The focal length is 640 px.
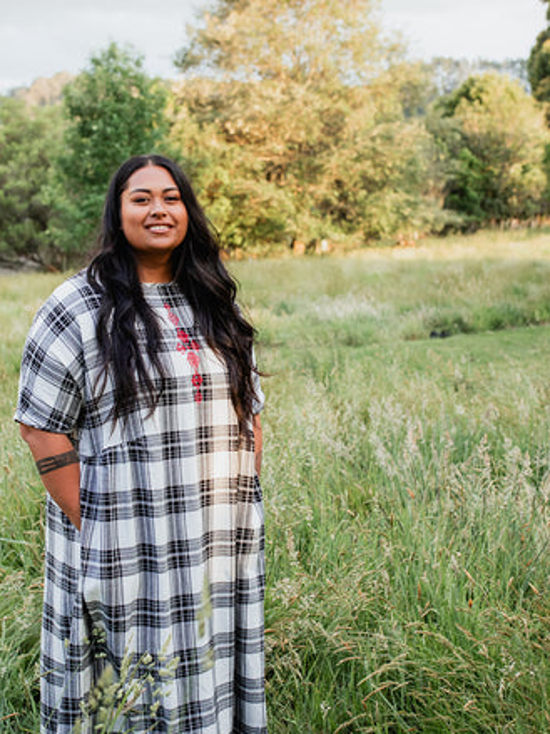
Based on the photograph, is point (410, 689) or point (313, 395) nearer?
point (410, 689)

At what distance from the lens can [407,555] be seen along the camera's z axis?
279 cm

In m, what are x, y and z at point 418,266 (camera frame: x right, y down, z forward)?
(3.37, -2.37, 14.96)

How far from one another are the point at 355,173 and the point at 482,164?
55.0ft

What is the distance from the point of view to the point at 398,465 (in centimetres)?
353

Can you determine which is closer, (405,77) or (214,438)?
(214,438)

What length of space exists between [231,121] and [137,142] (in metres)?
6.74

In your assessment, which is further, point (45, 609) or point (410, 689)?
point (410, 689)

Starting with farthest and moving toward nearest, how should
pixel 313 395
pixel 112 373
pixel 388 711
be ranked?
pixel 313 395
pixel 388 711
pixel 112 373

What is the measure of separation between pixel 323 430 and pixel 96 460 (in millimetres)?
2326

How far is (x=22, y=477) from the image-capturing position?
3.53 metres

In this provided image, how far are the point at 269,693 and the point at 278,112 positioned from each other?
21246 millimetres

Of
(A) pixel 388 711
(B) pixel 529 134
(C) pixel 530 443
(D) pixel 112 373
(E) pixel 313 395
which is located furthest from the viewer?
(B) pixel 529 134

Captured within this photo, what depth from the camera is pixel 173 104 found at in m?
21.1

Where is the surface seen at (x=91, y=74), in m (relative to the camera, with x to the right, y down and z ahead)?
(-4.71, -7.50, 15.85)

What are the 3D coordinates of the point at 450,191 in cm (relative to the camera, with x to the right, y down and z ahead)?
(1053, -1057, 3815)

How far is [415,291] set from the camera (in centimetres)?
1142

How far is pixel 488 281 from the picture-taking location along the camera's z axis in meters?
11.6

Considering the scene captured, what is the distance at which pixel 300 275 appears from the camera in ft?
45.4

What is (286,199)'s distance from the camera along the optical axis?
2201cm

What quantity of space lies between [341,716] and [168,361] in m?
1.36

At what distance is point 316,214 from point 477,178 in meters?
17.0

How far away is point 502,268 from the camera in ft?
42.7
